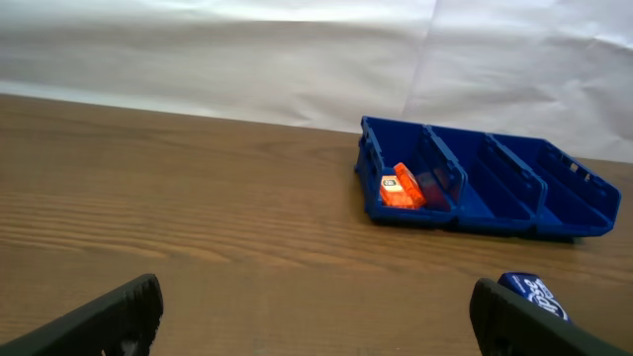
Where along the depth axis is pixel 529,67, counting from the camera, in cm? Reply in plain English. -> Roughly 57 cm.
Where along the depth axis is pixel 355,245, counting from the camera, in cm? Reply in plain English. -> Roughly 36 cm.
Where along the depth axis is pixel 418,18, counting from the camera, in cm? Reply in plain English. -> Roughly 51 cm.
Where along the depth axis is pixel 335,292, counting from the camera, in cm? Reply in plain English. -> Roughly 30 cm.
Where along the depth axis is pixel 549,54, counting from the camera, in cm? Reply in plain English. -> Roughly 56 cm.
